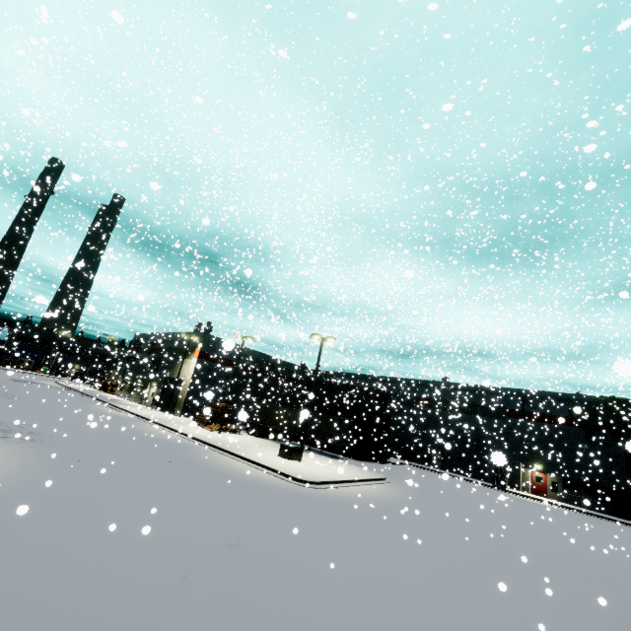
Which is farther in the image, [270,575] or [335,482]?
[335,482]

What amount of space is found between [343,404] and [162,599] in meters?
33.1

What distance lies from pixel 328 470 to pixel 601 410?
97.5 feet

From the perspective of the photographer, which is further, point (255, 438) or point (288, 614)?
point (255, 438)

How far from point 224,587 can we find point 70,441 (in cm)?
1536

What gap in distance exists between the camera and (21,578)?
610cm

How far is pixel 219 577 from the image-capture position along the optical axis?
24.5 feet

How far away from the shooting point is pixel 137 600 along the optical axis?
20.1ft

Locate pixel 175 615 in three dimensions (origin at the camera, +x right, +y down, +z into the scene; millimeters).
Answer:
(-2639, 5639, 5926)

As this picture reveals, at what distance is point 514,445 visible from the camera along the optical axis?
3541 centimetres

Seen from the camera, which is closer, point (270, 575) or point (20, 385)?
point (270, 575)

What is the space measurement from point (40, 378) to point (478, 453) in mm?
76243

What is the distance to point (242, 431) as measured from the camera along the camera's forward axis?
121ft

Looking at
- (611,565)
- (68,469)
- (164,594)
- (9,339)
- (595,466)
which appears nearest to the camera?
(164,594)

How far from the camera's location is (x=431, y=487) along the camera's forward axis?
2633 centimetres

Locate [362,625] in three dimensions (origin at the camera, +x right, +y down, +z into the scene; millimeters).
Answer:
(1003, 6638, 6754)

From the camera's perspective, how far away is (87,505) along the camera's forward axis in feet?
32.3

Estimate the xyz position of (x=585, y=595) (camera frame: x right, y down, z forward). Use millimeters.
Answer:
(9201, 9538, 10766)

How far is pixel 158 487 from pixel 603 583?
17.9 metres

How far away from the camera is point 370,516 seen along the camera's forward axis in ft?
48.5

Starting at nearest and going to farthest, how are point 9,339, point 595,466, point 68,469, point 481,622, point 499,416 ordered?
1. point 481,622
2. point 68,469
3. point 595,466
4. point 499,416
5. point 9,339

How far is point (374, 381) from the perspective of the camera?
48.8 meters

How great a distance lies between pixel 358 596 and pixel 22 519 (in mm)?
8904
